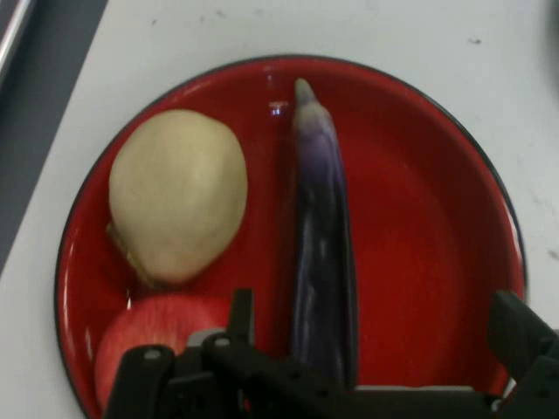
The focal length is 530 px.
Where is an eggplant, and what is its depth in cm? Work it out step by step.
Location: (320, 245)
Opposite edges: (298, 234), (350, 234)
Apparent span = 350 - 298 = 52 px
Real span ~ 2.8 cm
Distance from the camera = focal length * real span / apparent span = 530 * 2.8 / 52 = 28.5 cm
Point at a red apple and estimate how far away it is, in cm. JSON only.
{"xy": [140, 335], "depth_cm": 25.6}
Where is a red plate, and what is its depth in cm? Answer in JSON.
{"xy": [437, 227], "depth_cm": 30.1}
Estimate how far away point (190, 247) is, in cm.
28.0
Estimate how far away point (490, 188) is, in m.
0.276
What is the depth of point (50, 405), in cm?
30.7
